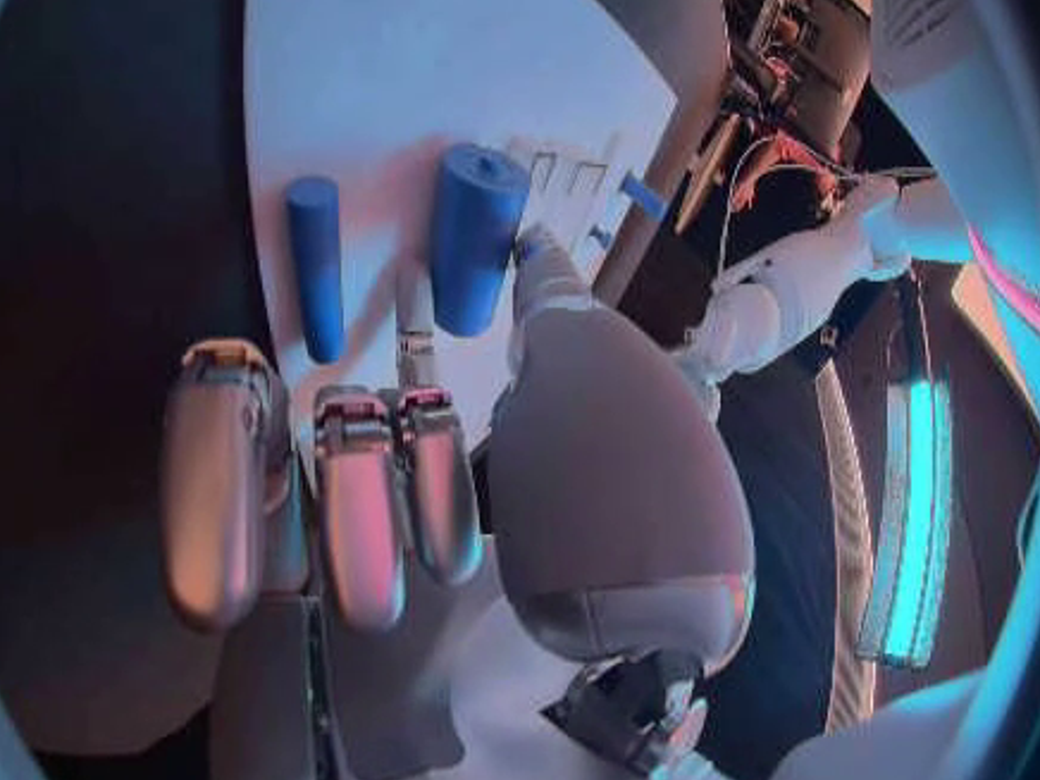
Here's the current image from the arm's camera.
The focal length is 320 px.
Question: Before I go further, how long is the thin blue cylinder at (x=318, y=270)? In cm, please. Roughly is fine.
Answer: 5 cm

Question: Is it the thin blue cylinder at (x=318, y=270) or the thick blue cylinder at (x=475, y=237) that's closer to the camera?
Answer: the thin blue cylinder

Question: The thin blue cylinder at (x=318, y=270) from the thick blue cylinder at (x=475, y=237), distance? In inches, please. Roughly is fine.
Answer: 2 in

